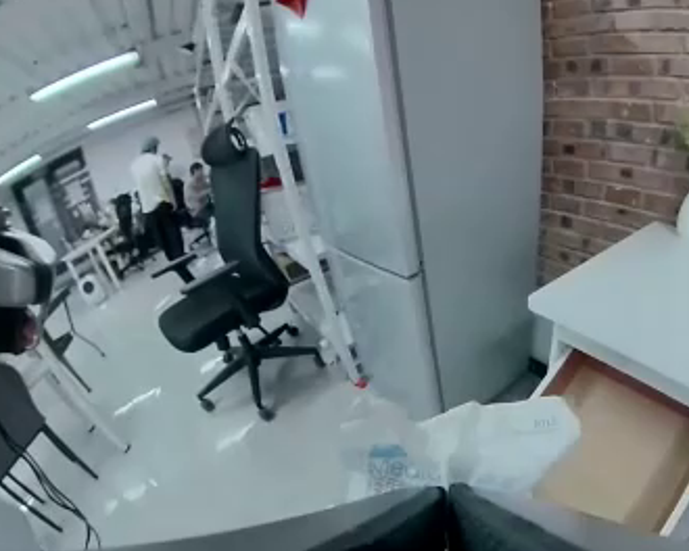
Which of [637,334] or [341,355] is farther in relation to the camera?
[341,355]

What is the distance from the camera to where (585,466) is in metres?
0.392

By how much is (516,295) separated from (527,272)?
0.307 ft

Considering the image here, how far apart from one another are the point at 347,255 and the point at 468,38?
69.6cm

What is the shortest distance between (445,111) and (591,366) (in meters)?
0.653

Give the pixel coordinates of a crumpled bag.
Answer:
(483, 437)

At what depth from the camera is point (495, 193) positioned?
2.686ft

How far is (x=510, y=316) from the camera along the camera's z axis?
3.437 ft

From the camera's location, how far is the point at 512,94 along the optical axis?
745 millimetres

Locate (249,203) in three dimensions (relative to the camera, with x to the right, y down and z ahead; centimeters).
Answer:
(-43.0, -32.3, 148.8)

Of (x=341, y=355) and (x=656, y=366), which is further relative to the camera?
(x=341, y=355)

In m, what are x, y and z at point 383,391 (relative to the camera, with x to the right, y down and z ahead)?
(0.156, 0.512, 1.351)

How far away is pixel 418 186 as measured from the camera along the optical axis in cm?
69.8

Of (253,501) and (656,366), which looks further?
(253,501)

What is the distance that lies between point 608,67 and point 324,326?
1594 mm

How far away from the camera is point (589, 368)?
50.7cm

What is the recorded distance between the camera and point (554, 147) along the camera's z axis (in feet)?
2.931

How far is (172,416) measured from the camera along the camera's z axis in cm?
171.0
